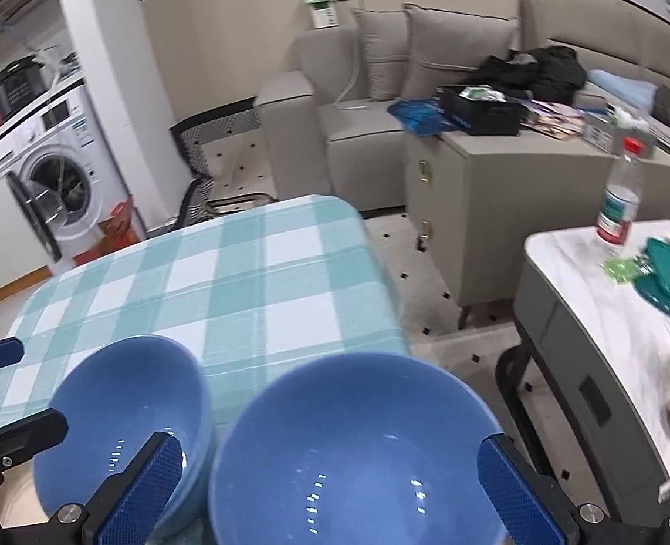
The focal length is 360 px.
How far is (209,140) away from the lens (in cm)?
177.9

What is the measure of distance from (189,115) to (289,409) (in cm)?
190.0

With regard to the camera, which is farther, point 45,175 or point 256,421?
point 45,175

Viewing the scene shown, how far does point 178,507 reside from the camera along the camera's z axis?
0.524 ft

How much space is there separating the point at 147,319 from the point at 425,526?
0.41m

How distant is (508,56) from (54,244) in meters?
1.94

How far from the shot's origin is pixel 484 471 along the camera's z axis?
0.09 meters

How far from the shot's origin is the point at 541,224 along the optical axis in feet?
2.19

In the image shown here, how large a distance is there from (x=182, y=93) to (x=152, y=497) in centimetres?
198.7

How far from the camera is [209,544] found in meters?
0.20

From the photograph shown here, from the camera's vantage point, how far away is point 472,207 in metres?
0.64

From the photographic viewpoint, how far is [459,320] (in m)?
0.89

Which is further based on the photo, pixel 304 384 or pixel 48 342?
pixel 48 342

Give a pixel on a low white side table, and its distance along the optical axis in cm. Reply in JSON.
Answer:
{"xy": [607, 295], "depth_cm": 45.6}

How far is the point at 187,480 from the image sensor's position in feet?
0.55

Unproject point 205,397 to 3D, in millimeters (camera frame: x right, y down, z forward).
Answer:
(-84, 77, 209)

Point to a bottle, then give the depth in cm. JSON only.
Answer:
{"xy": [619, 195], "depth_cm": 45.4}

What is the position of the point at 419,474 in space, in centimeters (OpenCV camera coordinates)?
(5.8, 13.4, 21.0)

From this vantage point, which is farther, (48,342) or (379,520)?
(48,342)

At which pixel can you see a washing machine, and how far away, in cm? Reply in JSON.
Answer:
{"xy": [61, 178], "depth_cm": 118.3}
